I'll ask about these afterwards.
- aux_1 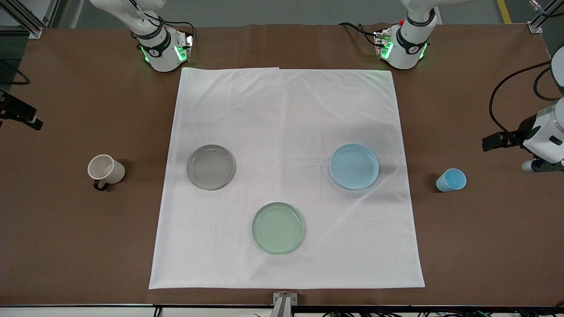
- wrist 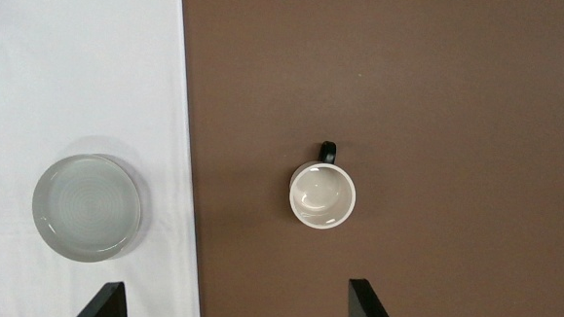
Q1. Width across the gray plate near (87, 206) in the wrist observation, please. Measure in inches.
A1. Roughly 7.3 inches.

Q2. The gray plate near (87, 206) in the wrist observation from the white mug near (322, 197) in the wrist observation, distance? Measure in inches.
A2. Around 15.7 inches, point to point.

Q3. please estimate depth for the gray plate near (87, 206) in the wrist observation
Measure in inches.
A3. I'd say 25.2 inches.

